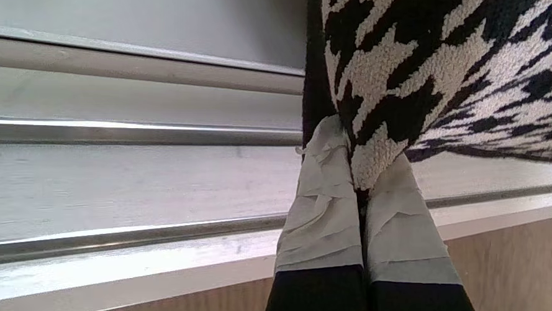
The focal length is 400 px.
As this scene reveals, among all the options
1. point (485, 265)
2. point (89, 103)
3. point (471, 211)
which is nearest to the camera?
point (89, 103)

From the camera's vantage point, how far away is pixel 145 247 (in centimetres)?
18.4

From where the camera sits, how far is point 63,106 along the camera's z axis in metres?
0.156

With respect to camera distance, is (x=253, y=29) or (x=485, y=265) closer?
(x=253, y=29)

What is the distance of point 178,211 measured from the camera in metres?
0.189

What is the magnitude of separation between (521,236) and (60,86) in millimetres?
518

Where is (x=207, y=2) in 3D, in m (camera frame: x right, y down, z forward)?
(-0.028, -0.065, 0.172)

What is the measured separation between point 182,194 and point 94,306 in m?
0.057

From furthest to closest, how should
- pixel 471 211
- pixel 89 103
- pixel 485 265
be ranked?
1. pixel 485 265
2. pixel 471 211
3. pixel 89 103

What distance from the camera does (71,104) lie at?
158 millimetres

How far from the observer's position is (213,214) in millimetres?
197

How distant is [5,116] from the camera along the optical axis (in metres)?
0.148

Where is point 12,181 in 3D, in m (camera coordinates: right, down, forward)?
(-0.094, 0.009, 0.154)

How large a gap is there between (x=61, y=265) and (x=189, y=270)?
0.052 m

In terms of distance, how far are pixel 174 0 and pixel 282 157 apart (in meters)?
0.089

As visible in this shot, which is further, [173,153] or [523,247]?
[523,247]

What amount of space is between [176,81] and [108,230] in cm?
6.8

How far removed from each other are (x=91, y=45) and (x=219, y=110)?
57 millimetres

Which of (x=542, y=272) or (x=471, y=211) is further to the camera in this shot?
(x=542, y=272)

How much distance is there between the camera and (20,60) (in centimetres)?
14.8

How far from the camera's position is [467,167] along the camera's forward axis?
0.292 m

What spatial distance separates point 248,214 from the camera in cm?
20.6

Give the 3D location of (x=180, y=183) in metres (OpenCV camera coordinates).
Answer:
(-0.042, 0.013, 0.187)
